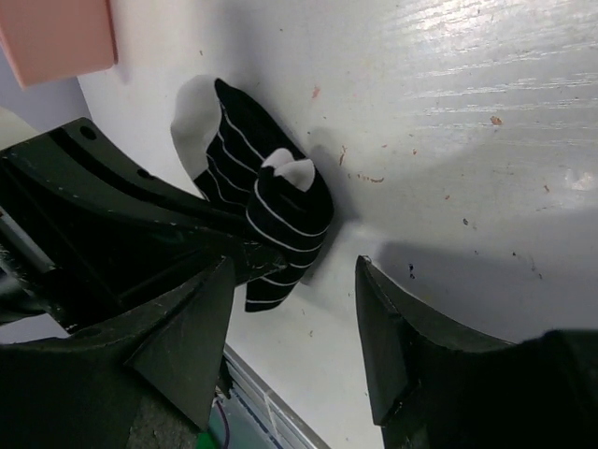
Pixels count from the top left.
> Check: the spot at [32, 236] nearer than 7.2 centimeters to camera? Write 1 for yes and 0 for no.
0
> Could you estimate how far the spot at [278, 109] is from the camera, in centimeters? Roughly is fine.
Roughly 17 centimeters.
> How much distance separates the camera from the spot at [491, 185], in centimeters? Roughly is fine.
Close to 10 centimeters.
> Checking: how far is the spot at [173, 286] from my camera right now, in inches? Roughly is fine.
The camera is 7 inches from the spot at [173, 286].
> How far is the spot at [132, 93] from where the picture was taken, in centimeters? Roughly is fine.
That's 36 centimeters.
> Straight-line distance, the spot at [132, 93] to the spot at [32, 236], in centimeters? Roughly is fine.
I get 26 centimeters.
